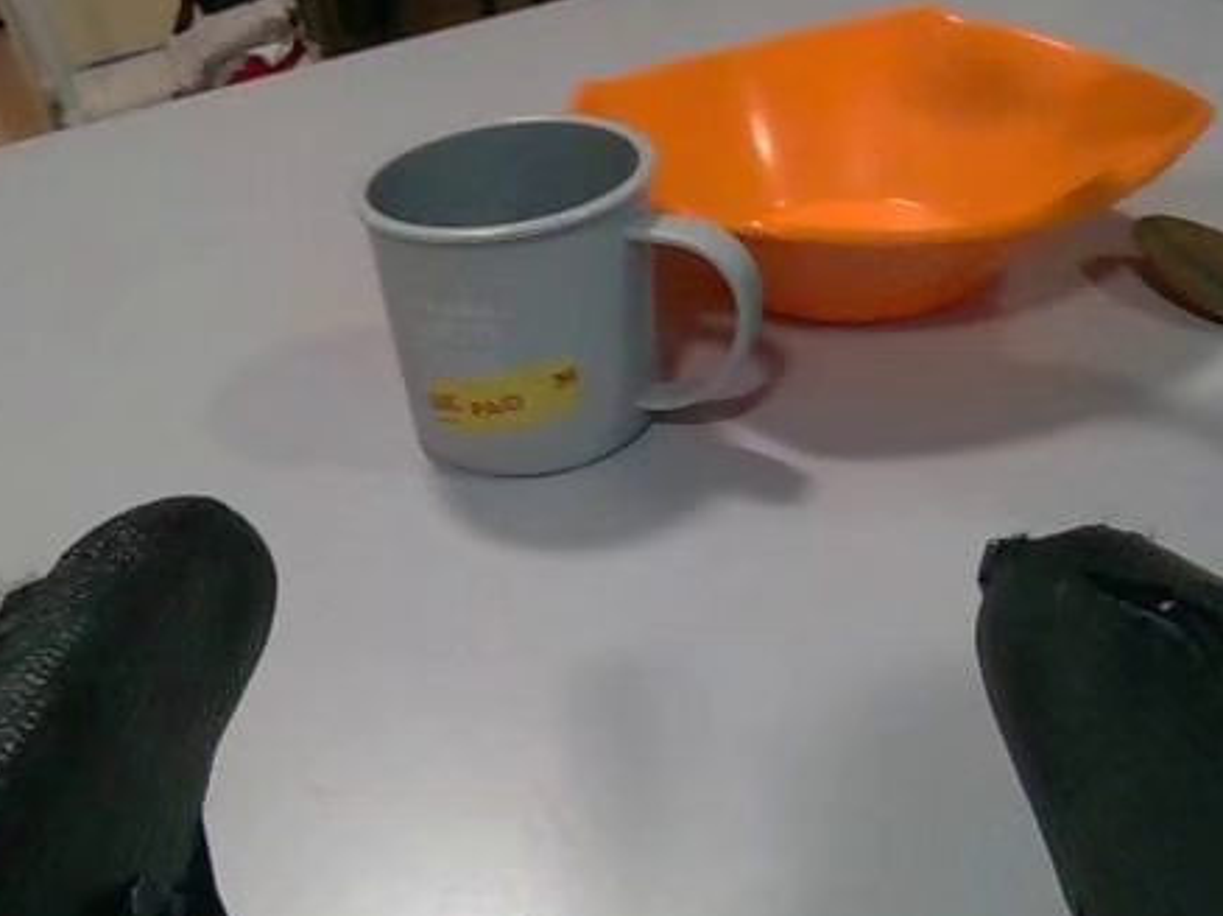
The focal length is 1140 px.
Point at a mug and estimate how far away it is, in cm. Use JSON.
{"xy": [512, 230], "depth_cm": 27.0}
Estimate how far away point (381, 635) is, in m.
0.282
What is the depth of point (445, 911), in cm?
22.1
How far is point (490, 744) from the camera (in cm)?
25.2
